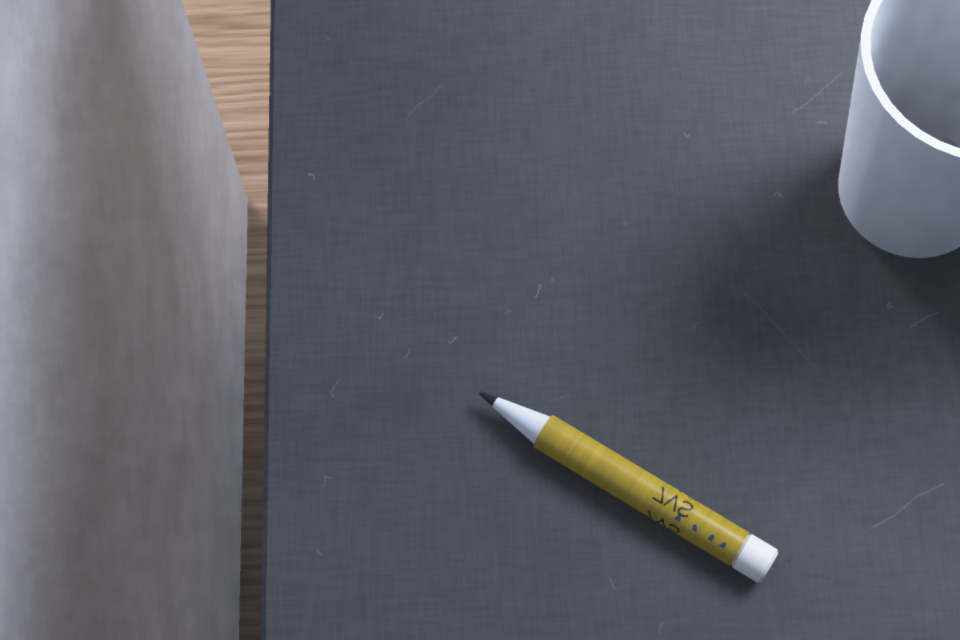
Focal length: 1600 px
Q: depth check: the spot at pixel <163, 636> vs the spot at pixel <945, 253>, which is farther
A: spot at pixel <163, 636>
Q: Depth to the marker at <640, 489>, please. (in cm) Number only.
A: 56.2
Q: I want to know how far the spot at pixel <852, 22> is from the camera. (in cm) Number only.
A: 64.7
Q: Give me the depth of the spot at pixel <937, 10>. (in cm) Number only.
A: 56.3
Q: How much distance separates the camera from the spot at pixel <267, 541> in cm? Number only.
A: 57.0
